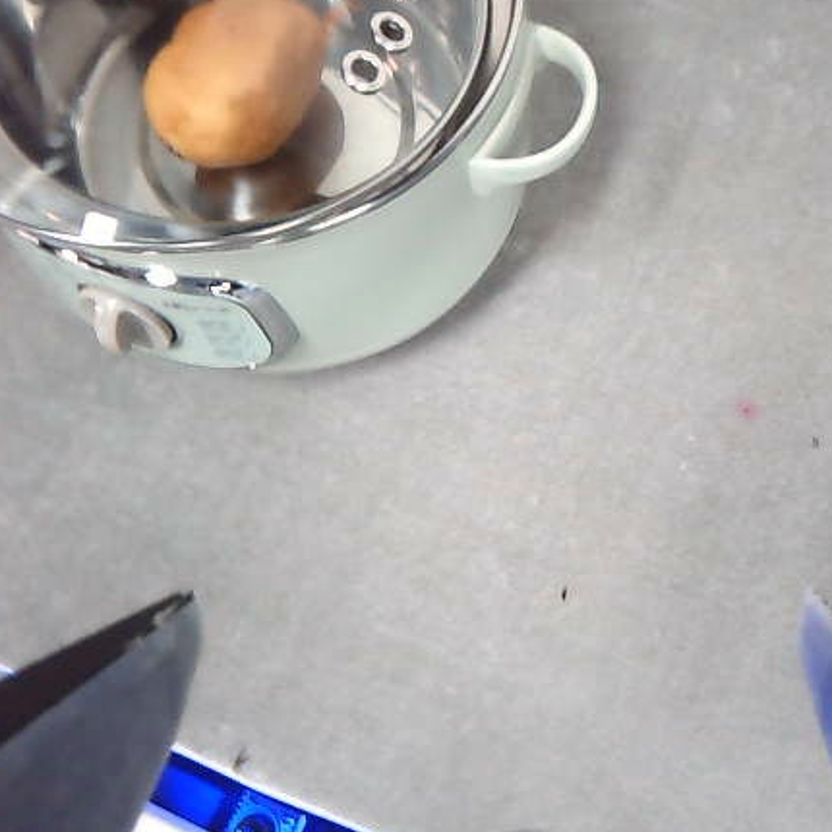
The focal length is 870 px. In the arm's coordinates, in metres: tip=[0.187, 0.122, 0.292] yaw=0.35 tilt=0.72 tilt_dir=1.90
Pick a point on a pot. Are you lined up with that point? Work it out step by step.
Pot: at (370, 258)
Spot straight below the gripper: (496, 717)
Offset right in the picture ≈ -0.055 m
Offset up in the picture ≈ 0.169 m
Picture right, in the arm's axes = (cos(yaw), sin(yaw)) = (cos(0.35), sin(0.35)) = (0.939, 0.343)
Picture up, in the arm's axes = (-sin(yaw), cos(yaw)) = (-0.343, 0.939)
Move = offset right × picture right + offset up × picture up = -0.055 × (0.939, 0.343) + 0.169 × (-0.343, 0.939) = (-0.110, 0.140) m
Target = tip + move = (0.187, 0.122) + (-0.110, 0.140) = (0.077, 0.262) m
Distance to move = √((-0.110)² + 0.140²) = 0.178 m
Lined up (within 0.02 m)? 0.178 ≥ 0.02, so no
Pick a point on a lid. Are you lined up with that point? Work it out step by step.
Lid: at (444, 66)
Spot straight below the gripper: (496, 717)
Offset right in the picture ≈ -0.032 m
Offset up in the picture ≈ 0.288 m
Picture right, in the arm's axes = (cos(yaw), sin(yaw)) = (cos(0.35), sin(0.35)) = (0.939, 0.343)
Picture up, in the arm's axes = (-sin(yaw), cos(yaw)) = (-0.343, 0.939)
Move = offset right × picture right + offset up × picture up = -0.032 × (0.939, 0.343) + 0.288 × (-0.343, 0.939) = (-0.129, 0.259) m
Target = tip + move = (0.187, 0.122) + (-0.129, 0.259) = (0.058, 0.381) m
Distance to move = √((-0.129)² + 0.259²) = 0.289 m
Lined up (within 0.02 m)? 0.289 ≥ 0.02, so no
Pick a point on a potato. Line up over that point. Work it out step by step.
Potato: at (237, 82)
Spot straight below the gripper: (496, 717)
Offset right in the picture ≈ -0.117 m
Offset up in the picture ≈ 0.250 m
Picture right, in the arm's axes = (cos(yaw), sin(yaw)) = (cos(0.35), sin(0.35)) = (0.939, 0.343)
Picture up, in the arm's axes = (-sin(yaw), cos(yaw)) = (-0.343, 0.939)
Move = offset right × picture right + offset up × picture up = -0.117 × (0.939, 0.343) + 0.250 × (-0.343, 0.939) = (-0.196, 0.195) m
Target = tip + move = (0.187, 0.122) + (-0.196, 0.195) = (-0.009, 0.317) m
Distance to move = √((-0.196)² + 0.195²) = 0.276 m
Lined up to begin with (within 0.02 m)? 0.276 ≥ 0.02, so no
